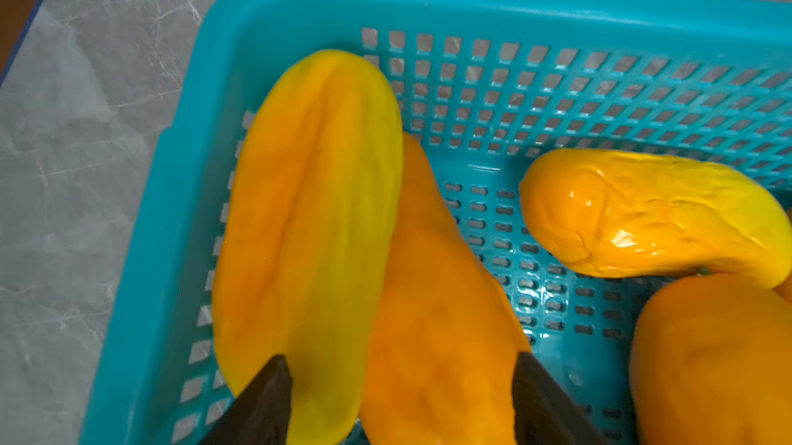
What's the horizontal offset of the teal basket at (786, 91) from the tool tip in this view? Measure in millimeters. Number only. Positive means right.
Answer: 142
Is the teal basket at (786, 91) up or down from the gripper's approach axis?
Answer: up
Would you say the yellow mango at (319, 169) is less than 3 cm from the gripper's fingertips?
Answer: no
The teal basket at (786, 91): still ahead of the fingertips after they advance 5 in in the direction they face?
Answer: no
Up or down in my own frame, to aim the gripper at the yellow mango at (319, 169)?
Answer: up
